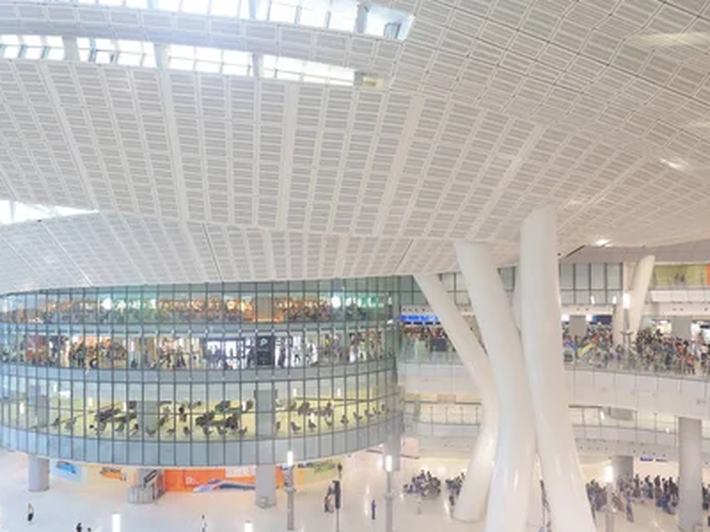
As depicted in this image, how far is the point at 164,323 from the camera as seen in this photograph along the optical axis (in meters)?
27.8

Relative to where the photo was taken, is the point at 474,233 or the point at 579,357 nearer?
the point at 474,233

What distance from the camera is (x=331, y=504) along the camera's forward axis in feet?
90.5

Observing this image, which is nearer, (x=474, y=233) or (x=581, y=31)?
(x=581, y=31)

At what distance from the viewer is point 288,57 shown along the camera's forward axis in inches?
432

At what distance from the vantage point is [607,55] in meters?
10.1

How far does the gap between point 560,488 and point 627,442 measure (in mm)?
13515

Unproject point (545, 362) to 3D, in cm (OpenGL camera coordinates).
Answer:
(527, -272, -1792)

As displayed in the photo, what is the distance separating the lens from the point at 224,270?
74.7ft

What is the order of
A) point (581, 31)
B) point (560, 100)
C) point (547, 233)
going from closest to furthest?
point (581, 31) → point (560, 100) → point (547, 233)

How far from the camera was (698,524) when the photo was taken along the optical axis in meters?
24.6

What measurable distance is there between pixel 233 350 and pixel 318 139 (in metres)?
16.6

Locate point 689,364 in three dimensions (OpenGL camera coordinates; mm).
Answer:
(11134, -3336, -21979)

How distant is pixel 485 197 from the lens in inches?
663

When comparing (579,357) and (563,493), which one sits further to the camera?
(579,357)

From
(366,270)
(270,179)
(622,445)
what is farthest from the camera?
(622,445)

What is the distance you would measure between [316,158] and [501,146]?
13.3 feet

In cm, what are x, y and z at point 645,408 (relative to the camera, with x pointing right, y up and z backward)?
(1039, -518, -2342)

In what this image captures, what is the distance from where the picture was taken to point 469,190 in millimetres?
16318

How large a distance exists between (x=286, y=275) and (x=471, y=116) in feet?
39.0

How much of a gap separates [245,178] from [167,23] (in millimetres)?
5251

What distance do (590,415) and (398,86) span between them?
22.9m

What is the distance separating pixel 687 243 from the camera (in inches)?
1361
